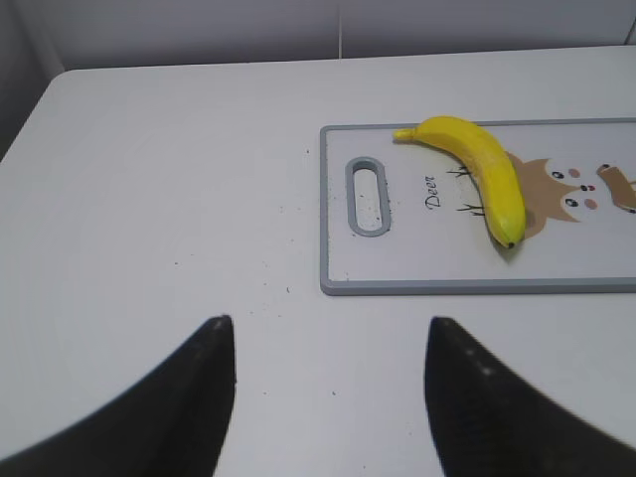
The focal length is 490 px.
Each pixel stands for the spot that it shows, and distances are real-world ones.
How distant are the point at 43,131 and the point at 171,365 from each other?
584 millimetres

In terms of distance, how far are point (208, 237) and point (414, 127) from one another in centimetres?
26.4

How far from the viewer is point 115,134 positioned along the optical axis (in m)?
0.57

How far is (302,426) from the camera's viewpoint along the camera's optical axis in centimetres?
34.1

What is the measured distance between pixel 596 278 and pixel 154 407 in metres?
0.42

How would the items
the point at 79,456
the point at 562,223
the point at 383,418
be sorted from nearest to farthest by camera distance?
the point at 79,456, the point at 383,418, the point at 562,223

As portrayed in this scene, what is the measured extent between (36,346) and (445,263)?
1.121 feet

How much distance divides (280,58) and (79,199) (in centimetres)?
35.9

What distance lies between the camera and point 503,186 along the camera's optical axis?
17.38 inches

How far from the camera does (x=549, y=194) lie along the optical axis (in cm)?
47.9

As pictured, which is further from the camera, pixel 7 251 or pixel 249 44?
pixel 249 44

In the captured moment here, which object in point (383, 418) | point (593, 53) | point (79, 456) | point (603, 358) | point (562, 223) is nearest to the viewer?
point (79, 456)

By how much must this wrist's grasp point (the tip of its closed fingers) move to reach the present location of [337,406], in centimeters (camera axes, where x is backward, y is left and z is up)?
(-23.0, -1.1, -9.6)

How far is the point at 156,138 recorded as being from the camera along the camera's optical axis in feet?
1.85

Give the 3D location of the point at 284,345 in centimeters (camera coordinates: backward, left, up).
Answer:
(-38.3, 2.6, -9.7)

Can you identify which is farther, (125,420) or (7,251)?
(7,251)

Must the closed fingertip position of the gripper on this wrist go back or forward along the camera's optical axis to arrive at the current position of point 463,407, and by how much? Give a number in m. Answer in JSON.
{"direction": "back", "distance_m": 0.027}

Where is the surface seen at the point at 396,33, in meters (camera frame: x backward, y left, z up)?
(-0.695, -0.110, 0.267)

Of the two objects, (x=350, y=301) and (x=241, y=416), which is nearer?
(x=241, y=416)

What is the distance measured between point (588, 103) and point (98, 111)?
0.59 meters

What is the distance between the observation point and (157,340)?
1.279ft

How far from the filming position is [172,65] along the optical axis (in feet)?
2.37

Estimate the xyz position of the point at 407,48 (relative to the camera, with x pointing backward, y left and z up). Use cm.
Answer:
(-71.1, -13.0, 25.1)

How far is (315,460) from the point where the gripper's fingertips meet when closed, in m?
0.24

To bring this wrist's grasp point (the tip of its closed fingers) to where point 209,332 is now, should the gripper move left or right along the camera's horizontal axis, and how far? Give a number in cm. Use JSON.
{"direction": "left", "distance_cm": 2.6}

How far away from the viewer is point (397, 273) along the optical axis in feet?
1.38

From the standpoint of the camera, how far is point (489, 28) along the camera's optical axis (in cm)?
69.2
